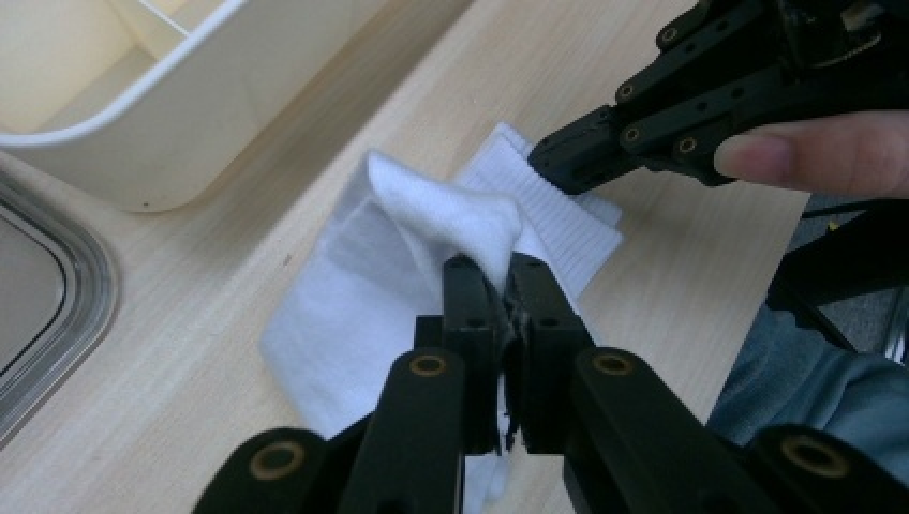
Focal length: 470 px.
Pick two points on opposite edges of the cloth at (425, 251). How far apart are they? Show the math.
True size ≈ 13.1 cm
Opposite edges: (260, 346), (546, 182)
Apparent size = √((546 - 260)² + (346 - 182)²) = 330 px
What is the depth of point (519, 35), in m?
0.230
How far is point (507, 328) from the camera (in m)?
0.089
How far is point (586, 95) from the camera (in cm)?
23.1
